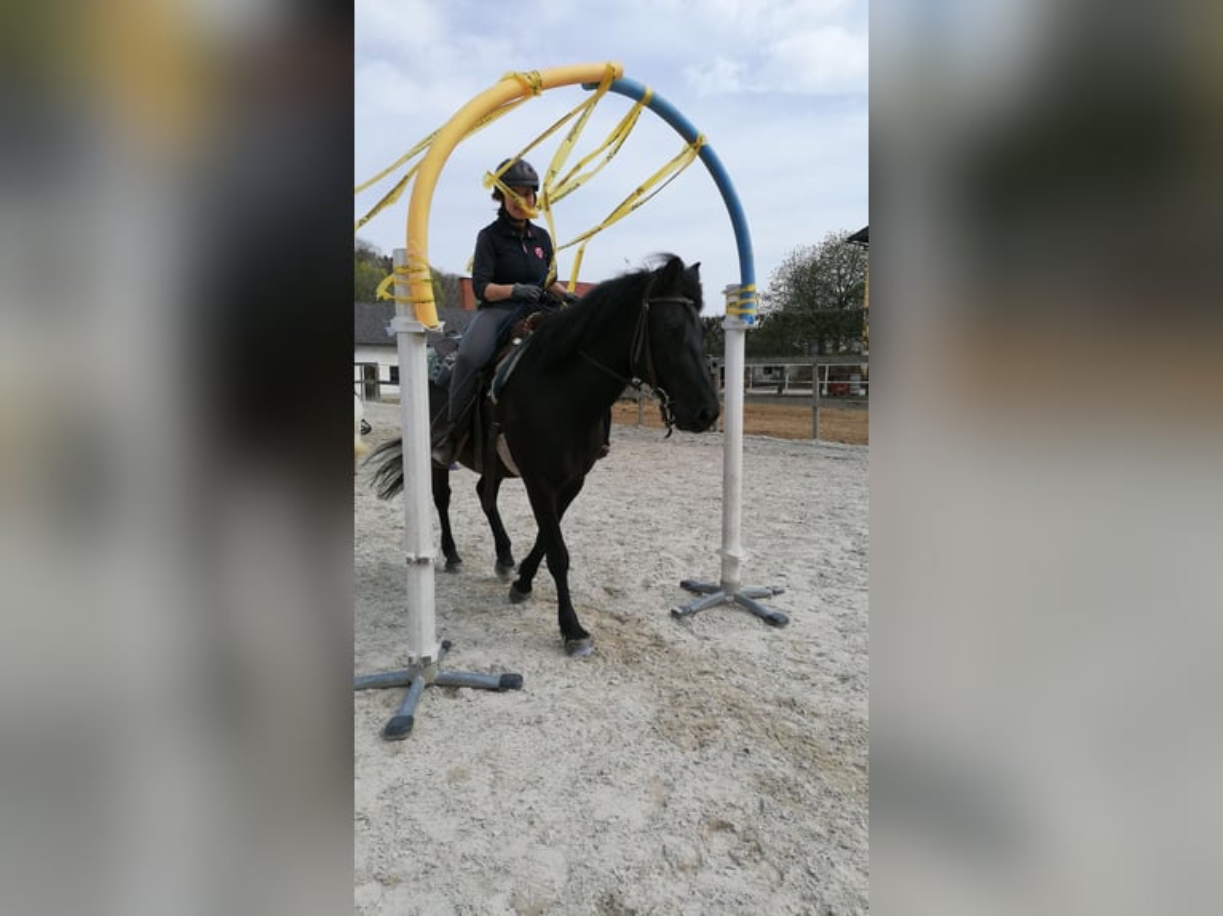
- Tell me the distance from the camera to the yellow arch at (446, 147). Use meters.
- Approximately 2.80 m
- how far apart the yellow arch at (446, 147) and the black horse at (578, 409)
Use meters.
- Approximately 1.24 m
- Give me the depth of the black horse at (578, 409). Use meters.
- Approximately 3.47 m
